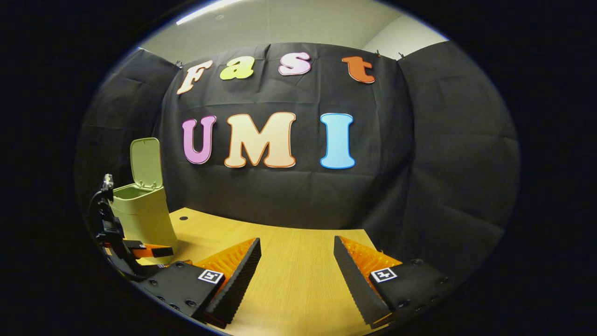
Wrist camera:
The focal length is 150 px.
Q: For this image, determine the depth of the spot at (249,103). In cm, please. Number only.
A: 70.1
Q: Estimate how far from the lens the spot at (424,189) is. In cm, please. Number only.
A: 55.6
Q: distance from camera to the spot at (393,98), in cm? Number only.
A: 64.5
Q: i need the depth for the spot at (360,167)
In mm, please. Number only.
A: 689
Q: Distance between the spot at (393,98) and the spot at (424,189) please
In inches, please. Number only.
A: 24.3
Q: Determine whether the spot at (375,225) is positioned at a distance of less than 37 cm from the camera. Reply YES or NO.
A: NO
